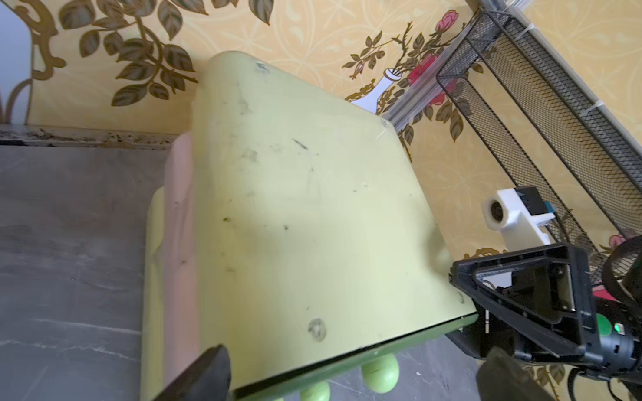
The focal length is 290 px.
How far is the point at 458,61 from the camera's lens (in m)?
0.577

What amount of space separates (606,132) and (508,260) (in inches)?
16.67

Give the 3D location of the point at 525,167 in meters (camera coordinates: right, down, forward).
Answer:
(0.396, -0.059, 0.523)

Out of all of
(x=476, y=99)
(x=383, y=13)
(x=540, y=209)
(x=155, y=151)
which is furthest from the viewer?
(x=476, y=99)

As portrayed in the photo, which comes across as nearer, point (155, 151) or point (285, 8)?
point (285, 8)

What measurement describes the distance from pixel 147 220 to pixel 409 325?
30.2cm

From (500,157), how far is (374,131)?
0.413 m

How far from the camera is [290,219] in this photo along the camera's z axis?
0.555ft

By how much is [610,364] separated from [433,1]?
0.500 meters

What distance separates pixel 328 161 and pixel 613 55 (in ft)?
1.852

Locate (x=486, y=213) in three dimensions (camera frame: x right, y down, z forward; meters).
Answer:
(0.141, 0.011, 0.232)

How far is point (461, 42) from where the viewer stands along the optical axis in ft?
1.789

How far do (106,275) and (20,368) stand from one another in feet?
0.262

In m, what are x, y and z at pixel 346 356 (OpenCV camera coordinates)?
(0.014, 0.074, 0.148)

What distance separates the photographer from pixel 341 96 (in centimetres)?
56.2

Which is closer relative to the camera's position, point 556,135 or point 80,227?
point 80,227

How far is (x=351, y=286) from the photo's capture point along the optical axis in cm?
16.8

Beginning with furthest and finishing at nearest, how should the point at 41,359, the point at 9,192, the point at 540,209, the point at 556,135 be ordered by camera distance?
the point at 556,135 → the point at 9,192 → the point at 41,359 → the point at 540,209

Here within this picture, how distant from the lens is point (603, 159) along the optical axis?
0.425 m

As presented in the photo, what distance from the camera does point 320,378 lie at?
13.9cm

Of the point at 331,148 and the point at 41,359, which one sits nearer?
the point at 331,148

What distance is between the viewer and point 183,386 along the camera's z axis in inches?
3.09

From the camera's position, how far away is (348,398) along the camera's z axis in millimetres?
370
